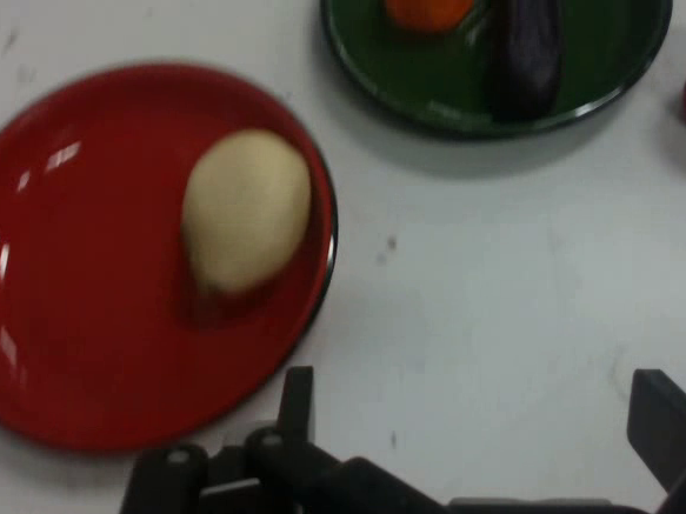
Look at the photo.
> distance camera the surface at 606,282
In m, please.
0.412 meters
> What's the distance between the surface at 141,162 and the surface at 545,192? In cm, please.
26.2 centimeters
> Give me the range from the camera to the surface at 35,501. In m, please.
0.401 meters
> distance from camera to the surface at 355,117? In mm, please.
480 millimeters
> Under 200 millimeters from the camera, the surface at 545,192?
no
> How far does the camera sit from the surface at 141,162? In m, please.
0.476 meters
